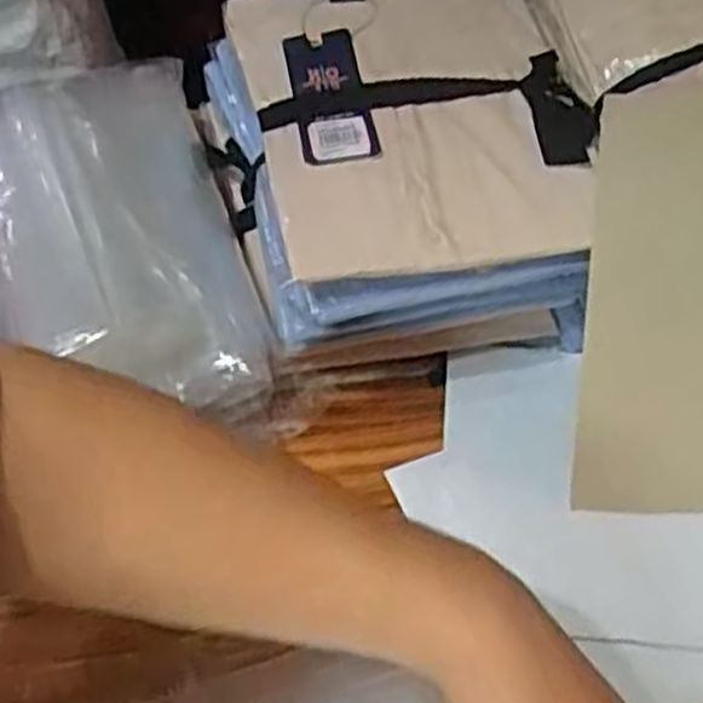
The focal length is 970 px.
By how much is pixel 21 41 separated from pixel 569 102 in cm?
88.4

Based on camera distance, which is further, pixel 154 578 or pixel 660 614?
pixel 660 614

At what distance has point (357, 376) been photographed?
65.9 cm

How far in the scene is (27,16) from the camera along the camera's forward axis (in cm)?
122.4

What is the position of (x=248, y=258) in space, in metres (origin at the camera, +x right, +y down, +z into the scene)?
(-0.072, -0.066, 0.678)

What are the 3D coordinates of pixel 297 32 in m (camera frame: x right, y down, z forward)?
(-0.036, -0.211, 0.627)

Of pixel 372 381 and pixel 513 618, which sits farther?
pixel 372 381

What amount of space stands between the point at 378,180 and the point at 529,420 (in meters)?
0.184

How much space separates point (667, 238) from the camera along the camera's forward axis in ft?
1.937

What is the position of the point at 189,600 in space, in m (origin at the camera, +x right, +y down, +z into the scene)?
(-0.064, 0.098, 0.389)

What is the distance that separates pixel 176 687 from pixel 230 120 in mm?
411

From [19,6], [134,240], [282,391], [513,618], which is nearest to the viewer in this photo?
[513,618]

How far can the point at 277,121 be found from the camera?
0.596 m

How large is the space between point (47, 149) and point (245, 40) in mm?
154

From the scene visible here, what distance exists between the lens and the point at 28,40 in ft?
4.097

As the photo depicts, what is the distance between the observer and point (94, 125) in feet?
2.153

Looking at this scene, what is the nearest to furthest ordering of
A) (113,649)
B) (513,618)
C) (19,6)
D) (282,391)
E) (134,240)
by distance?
1. (513,618)
2. (113,649)
3. (134,240)
4. (282,391)
5. (19,6)

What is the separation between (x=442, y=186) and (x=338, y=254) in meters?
0.082

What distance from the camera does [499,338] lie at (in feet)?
2.170

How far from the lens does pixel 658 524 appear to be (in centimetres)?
59.0

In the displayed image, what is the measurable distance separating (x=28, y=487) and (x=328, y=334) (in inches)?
10.33

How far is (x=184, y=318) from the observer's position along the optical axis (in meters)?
0.560

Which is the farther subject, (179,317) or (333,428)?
(333,428)
